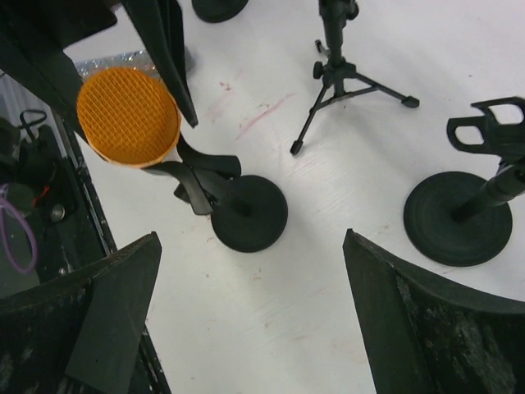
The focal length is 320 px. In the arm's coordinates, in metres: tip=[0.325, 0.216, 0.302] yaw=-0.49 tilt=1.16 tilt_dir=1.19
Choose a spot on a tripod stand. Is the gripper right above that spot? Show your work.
Tripod stand: at (334, 11)
Going straight down, the gripper lands at: (315, 272)
Gap right in the picture: about 0.050 m
Gap up in the picture: about 0.227 m
Picture right, in the arm's axes = (cos(yaw), sin(yaw)) = (cos(-0.49), sin(-0.49)) = (0.882, -0.471)
Picture up, in the arm's axes = (-sin(yaw), cos(yaw)) = (0.471, 0.882)
Move = gap right * picture right + gap up * picture up = 0.050 * (0.882, -0.471) + 0.227 * (0.471, 0.882) = (0.151, 0.177) m
Goal = tip + move = (0.325, 0.216) + (0.151, 0.177) = (0.476, 0.393) m
Length of the move = sqrt(0.151^2 + 0.177^2) = 0.233 m
Lined up (within 0.02 m)? 0.233 >= 0.02, so no
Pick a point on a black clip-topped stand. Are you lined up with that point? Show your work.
Black clip-topped stand: at (458, 217)
Going straight down, the gripper lands at: (315, 272)
Gap right in the picture: about 0.169 m
Gap up in the picture: about 0.053 m
Picture right, in the arm's axes = (cos(yaw), sin(yaw)) = (cos(-0.49), sin(-0.49)) = (0.882, -0.471)
Picture up, in the arm's axes = (-sin(yaw), cos(yaw)) = (0.471, 0.882)
Move = gap right * picture right + gap up * picture up = 0.169 * (0.882, -0.471) + 0.053 * (0.471, 0.882) = (0.174, -0.033) m
Goal = tip + move = (0.325, 0.216) + (0.174, -0.033) = (0.499, 0.183) m
Length of the move = sqrt(0.174^2 + (-0.033)^2) = 0.177 m
Lined up (within 0.02 m)? 0.177 >= 0.02, so no
